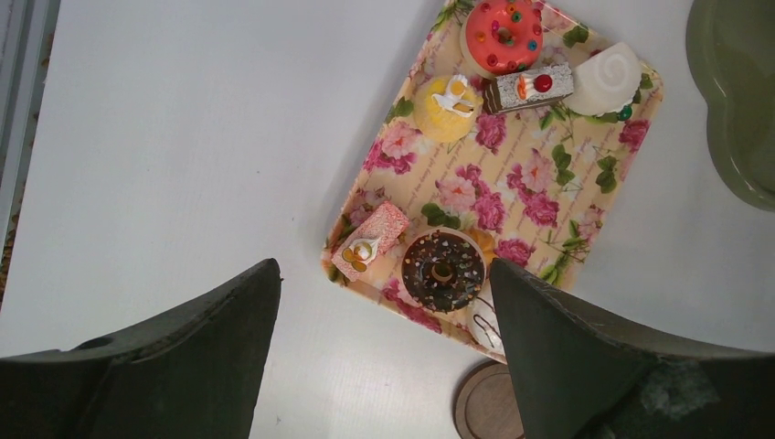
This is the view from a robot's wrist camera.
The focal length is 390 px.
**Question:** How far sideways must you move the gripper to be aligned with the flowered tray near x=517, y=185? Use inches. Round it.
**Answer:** right 5

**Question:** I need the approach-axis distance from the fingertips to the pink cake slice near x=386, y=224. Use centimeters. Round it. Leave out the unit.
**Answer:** 11

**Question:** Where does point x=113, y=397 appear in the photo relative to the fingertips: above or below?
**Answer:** below

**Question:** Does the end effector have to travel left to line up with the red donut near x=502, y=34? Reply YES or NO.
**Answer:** NO

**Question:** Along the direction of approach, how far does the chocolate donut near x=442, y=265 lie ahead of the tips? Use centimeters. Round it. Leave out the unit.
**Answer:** 9

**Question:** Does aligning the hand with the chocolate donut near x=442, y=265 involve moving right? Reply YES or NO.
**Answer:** YES

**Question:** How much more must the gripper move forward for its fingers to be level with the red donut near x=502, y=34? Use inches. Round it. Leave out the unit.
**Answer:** 9

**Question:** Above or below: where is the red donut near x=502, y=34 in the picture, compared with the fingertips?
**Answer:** above

